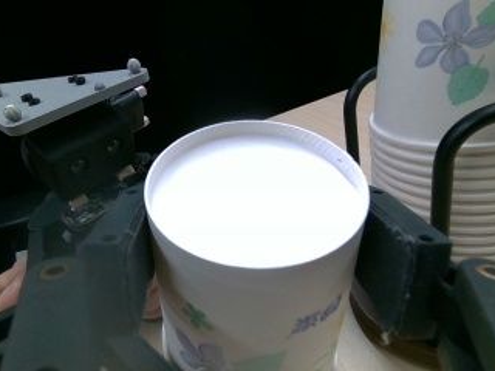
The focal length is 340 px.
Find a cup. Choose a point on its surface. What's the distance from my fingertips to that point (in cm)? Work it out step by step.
Where the fingertips would meet: pixel (247, 204), depth: about 11.2 cm
Cup: pixel (256, 189), depth: about 8.5 cm
Forward = object depth - fingertip depth = 8.5 - 11.2 = -2.7 cm
Right of the fingertips: about 0.0 cm
Down from the fingertips: about -0.5 cm
Distance = sqrt(forward^2 + right^2 + down^2) = sqrt((-2.7)^2 + 0.0^2 + (-0.5)^2) = 2.7 cm
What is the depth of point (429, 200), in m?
0.141
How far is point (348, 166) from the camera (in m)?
0.086
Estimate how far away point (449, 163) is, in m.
0.116
